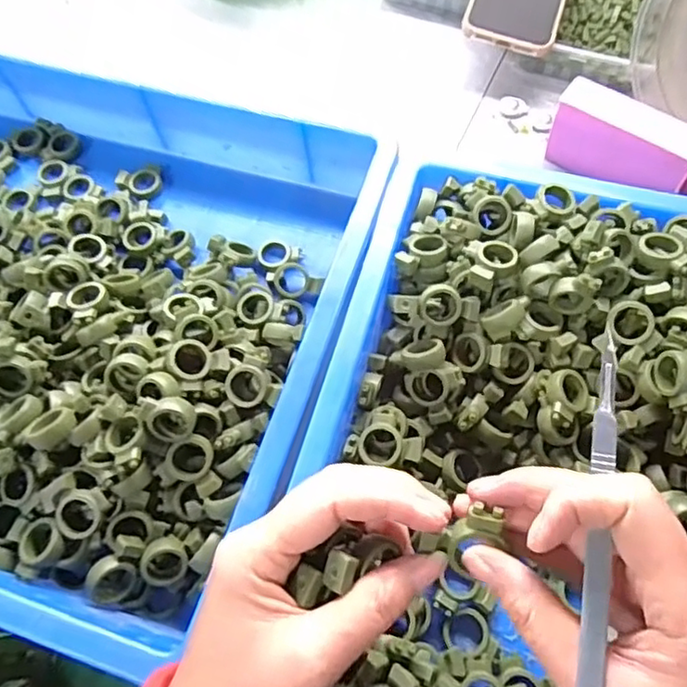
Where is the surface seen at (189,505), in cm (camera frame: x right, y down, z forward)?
(-9.3, 9.7, 38.0)

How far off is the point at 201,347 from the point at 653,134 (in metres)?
0.36

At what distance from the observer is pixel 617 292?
375mm

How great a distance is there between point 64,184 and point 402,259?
314 mm

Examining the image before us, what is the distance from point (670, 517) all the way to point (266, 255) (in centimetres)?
34.7

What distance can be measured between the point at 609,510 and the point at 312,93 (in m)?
0.54

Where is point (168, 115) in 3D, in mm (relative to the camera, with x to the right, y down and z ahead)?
(-141, -185, 489)

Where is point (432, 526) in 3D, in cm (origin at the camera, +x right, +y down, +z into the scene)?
(3.7, 7.4, 25.1)

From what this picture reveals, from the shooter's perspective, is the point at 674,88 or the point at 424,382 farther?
the point at 674,88

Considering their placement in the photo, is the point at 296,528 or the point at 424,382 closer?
the point at 296,528

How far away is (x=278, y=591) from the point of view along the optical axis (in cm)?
25.0

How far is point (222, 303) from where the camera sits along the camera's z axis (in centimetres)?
42.8

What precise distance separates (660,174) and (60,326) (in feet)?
1.49

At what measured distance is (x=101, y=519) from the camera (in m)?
0.37

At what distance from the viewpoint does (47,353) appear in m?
0.41

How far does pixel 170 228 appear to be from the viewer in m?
0.50

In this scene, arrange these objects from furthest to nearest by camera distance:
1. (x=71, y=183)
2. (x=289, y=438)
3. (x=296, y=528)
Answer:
(x=71, y=183)
(x=289, y=438)
(x=296, y=528)

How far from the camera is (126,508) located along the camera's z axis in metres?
0.38

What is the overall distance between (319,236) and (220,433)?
0.19 metres

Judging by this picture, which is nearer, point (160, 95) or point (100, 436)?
point (100, 436)

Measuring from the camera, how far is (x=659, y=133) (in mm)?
433

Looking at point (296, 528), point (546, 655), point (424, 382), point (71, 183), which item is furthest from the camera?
point (71, 183)

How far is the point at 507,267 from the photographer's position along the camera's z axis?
0.38m
